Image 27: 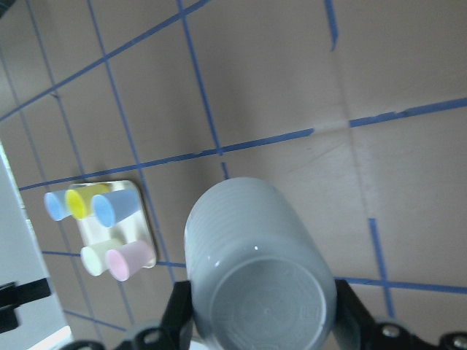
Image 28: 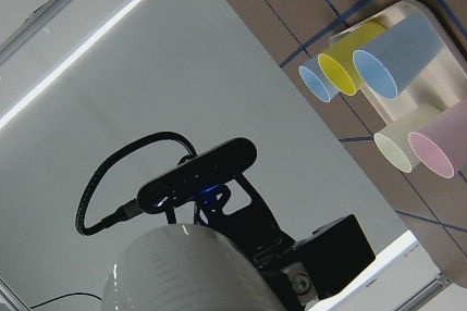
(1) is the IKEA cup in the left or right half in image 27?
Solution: left
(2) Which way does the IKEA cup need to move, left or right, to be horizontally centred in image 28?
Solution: left
